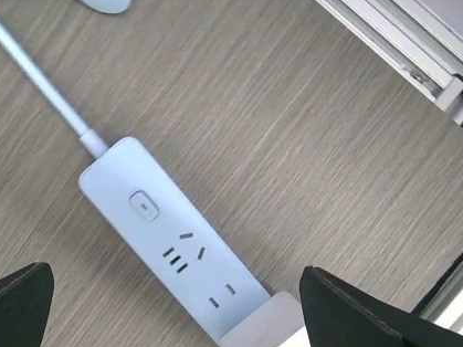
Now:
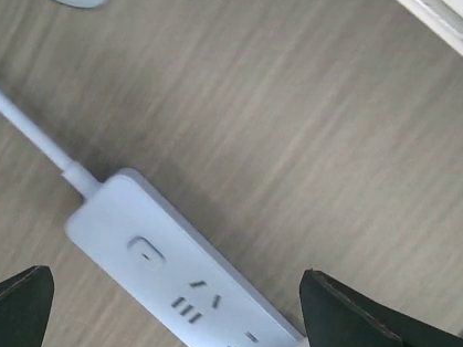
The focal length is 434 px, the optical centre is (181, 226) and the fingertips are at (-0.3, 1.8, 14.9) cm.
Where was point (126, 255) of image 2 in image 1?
[128, 204]
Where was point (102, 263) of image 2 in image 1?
[105, 212]
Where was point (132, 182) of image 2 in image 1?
[138, 146]
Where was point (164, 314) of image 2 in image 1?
[155, 263]
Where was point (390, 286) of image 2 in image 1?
[351, 262]
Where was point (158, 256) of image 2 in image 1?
[154, 208]
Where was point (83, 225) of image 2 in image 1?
[93, 177]
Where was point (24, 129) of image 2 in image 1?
[54, 100]
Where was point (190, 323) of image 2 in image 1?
[177, 272]
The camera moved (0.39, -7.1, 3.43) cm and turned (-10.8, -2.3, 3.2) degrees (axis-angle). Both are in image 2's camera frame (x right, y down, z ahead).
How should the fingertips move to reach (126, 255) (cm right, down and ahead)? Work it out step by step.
In image 1: (128, 204)
Lens distortion: small
Without the rotation = (128, 204) rotated by (10.8, 2.3, -3.2) degrees = (141, 123)
Parallax in y = 123 - 255 = -132 px
Pixels from centre = 123 - 226 = -103 px
Depth = (focal length * move down - pixels from centre * move ahead) / parallax = (434 * (-7.1) - (-103) * 3.43) / (-132) = (-3081.4 - (-353.29)) / (-132) = -2728.11 / (-132) = 20.7 cm
Right of the camera = (x - centre x) * depth / focal length = (126 - 181) * 20.7 / 434 = -2.6 cm
Down from the camera = (y - centre y) * depth / focal length = (255 - 226) * 20.7 / 434 = 1.4 cm
Offset = (right, down, depth) - fingertips = (-2.6, 1.4, 20.7) - (-0.3, 1.8, 14.9) = (-2.3, -0.4, 5.8) cm
Would closing now pinch that exact spot? no
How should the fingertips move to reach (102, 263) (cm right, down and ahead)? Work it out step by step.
In image 1: (105, 212)
Lens distortion: small
Without the rotation = (105, 212) rotated by (10.8, 2.3, -3.2) degrees = (118, 133)
Parallax in y = 133 - 263 = -130 px
Pixels from centre = 133 - 226 = -93 px
Depth = (focal length * move down - pixels from centre * move ahead) / parallax = (434 * (-7.1) - (-93) * 3.43) / (-130) = (-3081.4 - (-318.99)) / (-130) = -2762.41 / (-130) = 21.2 cm
Right of the camera = (x - centre x) * depth / focal length = (102 - 181) * 21.2 / 434 = -3.9 cm
Down from the camera = (y - centre y) * depth / focal length = (263 - 226) * 21.2 / 434 = 1.8 cm
Offset = (right, down, depth) - fingertips = (-3.9, 1.8, 21.2) - (-0.3, 1.8, 14.9) = (-3.6, 0.0, 6.3) cm
Would closing now pinch that exact spot? no
